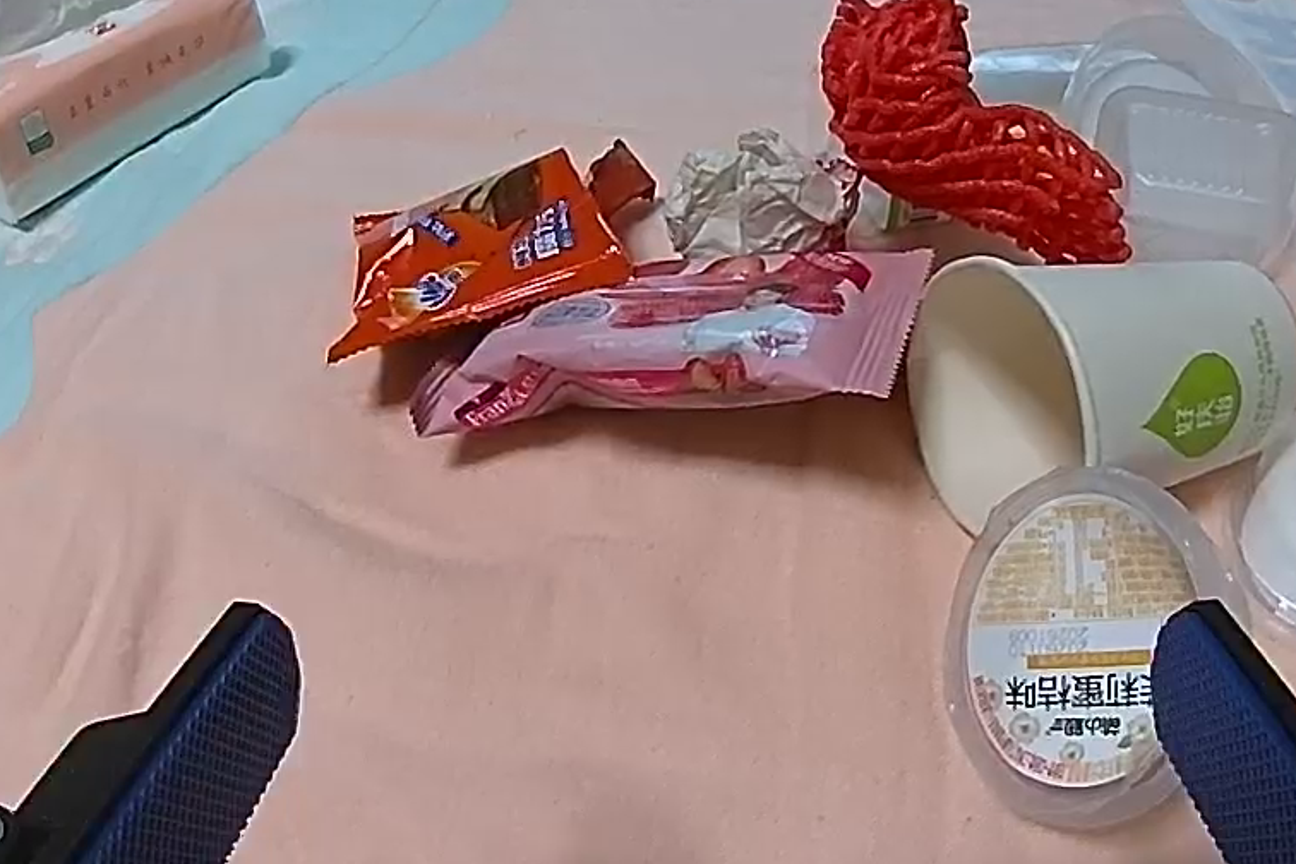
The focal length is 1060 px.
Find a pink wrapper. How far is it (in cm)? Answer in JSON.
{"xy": [669, 343], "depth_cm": 23.8}
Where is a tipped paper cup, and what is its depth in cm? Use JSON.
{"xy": [1098, 378], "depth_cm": 20.6}
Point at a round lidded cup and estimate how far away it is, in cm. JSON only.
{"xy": [1080, 660], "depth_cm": 19.0}
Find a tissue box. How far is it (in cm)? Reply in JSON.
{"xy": [103, 95], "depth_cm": 40.9}
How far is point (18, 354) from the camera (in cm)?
32.0
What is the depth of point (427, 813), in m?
0.196
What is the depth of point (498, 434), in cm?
28.4
